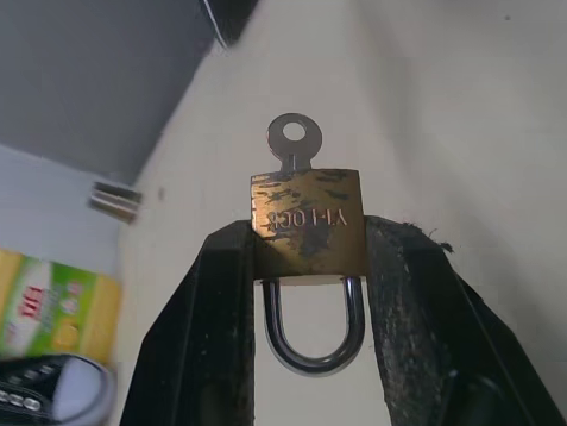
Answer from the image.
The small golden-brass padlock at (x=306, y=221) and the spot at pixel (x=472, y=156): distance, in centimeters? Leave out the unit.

9.5

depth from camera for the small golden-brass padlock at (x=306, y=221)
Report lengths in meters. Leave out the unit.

0.096

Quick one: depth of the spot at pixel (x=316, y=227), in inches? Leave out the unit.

3.8

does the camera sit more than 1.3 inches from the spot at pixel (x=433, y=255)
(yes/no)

yes

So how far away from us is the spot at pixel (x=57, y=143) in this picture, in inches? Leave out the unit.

30.8

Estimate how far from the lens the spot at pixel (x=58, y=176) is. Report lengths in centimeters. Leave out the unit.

80.2

